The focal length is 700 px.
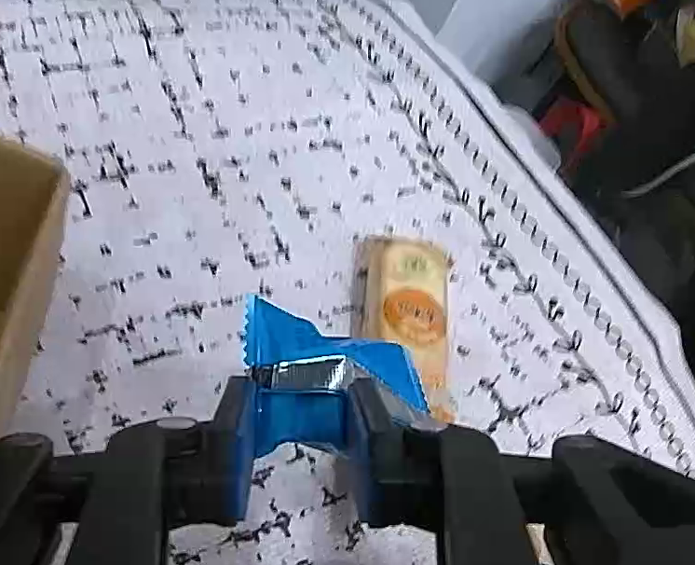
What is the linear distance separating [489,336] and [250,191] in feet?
0.456

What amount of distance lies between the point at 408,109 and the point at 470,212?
80mm

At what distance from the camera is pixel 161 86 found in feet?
1.141

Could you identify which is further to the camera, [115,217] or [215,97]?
[215,97]

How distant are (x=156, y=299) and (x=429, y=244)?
133 millimetres

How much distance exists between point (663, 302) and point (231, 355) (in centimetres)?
65.9

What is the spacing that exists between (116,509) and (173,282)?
8.65 inches

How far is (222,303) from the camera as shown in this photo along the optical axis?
291mm

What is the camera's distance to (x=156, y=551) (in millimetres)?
67

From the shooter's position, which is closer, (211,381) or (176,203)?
(211,381)

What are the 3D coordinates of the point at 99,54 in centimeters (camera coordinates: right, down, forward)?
(-13.4, -12.2, 34.2)

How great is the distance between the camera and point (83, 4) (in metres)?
0.353

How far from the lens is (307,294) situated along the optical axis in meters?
0.313

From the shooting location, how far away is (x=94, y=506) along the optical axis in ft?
0.245

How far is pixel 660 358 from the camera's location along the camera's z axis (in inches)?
14.57

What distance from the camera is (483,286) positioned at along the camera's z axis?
0.357m

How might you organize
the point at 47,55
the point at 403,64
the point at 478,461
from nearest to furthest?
1. the point at 478,461
2. the point at 47,55
3. the point at 403,64

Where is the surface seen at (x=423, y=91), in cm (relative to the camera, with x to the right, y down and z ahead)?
(5.0, -12.2, 43.2)

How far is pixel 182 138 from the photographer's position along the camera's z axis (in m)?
0.337

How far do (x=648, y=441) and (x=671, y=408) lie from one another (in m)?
0.031

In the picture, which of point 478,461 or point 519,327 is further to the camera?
point 519,327

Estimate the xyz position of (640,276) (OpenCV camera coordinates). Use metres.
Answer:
(0.358, -0.002, 0.791)

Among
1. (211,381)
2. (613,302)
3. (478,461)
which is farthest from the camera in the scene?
(613,302)
